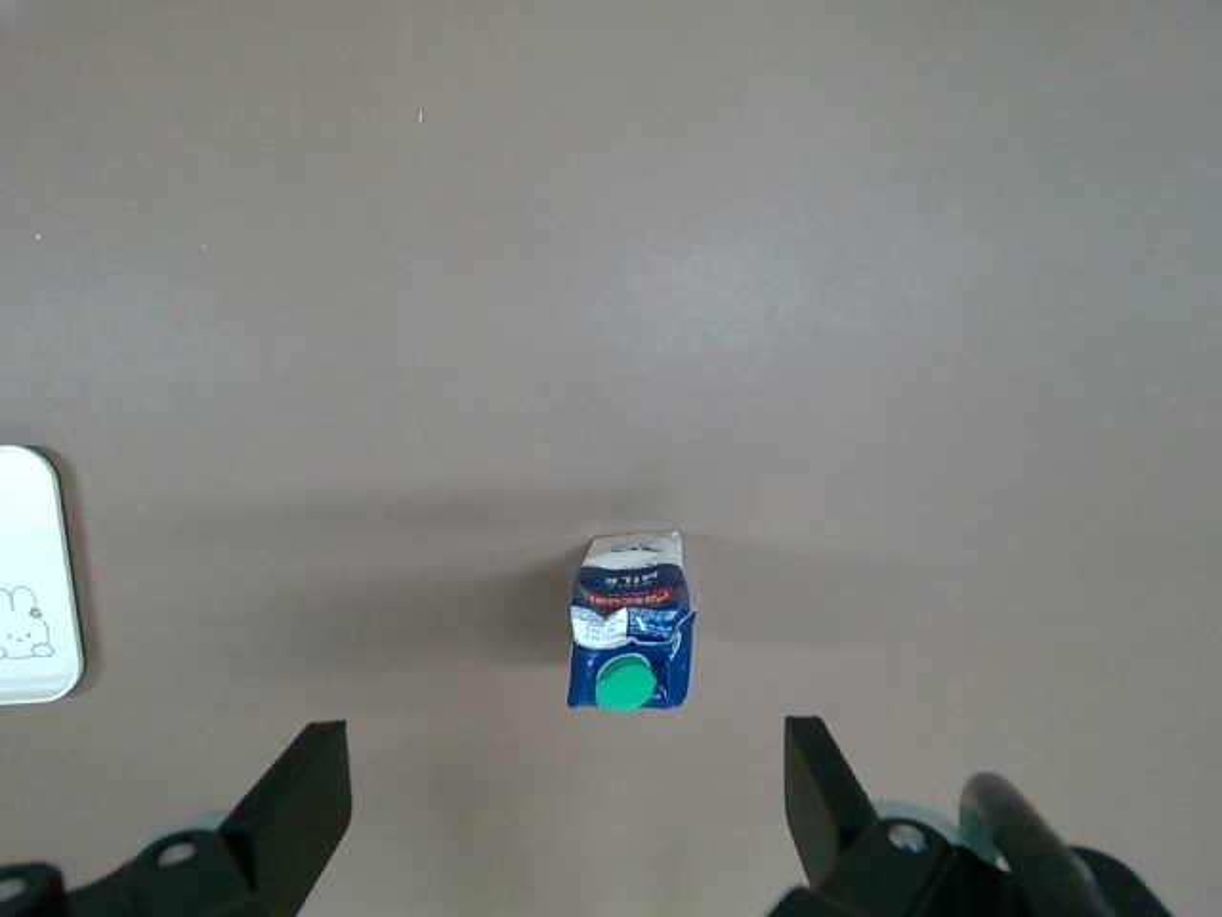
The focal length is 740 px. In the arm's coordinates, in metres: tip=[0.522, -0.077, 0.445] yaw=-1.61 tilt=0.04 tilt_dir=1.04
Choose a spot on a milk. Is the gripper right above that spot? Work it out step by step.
Milk: at (631, 648)
Spot straight below the gripper: (616, 481)
Offset right in the picture ≈ 0.012 m
Offset up in the picture ≈ -0.071 m
Picture right, in the arm's axes = (cos(yaw), sin(yaw)) = (cos(-1.61), sin(-1.61)) = (-0.039, -0.999)
Picture up, in the arm's axes = (-sin(yaw), cos(yaw)) = (0.999, -0.039)
Move = offset right × picture right + offset up × picture up = 0.012 × (-0.039, -0.999) + (-0.071) × (0.999, -0.039) = (-0.071, -0.009) m
New position = tip + move = (0.522, -0.077) + (-0.071, -0.009) = (0.451, -0.086) m
Length of the move = √((-0.071)² + (-0.009)²) = 0.072 m
Lined up (within 0.02 m)? 0.072 ≥ 0.02, so no
